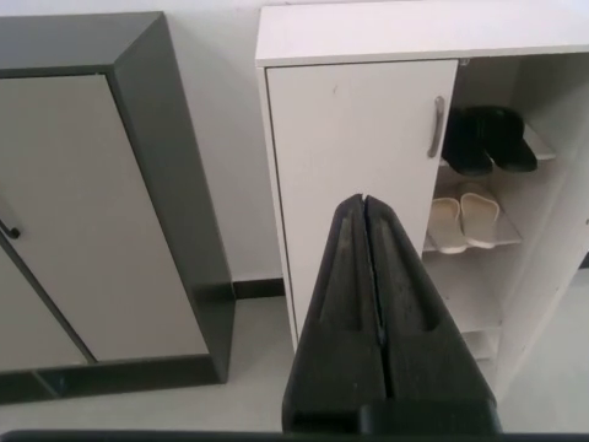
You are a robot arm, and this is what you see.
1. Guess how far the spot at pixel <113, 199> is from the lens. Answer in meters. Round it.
It's 0.63 m away.
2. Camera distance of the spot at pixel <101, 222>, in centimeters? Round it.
Approximately 66 cm.
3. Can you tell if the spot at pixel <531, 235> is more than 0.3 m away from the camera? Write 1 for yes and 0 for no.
1
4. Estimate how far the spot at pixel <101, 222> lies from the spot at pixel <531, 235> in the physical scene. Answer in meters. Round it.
Just about 0.77 m.
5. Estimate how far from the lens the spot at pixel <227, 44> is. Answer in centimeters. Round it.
Roughly 75 cm.
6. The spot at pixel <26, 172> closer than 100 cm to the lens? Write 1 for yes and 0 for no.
1
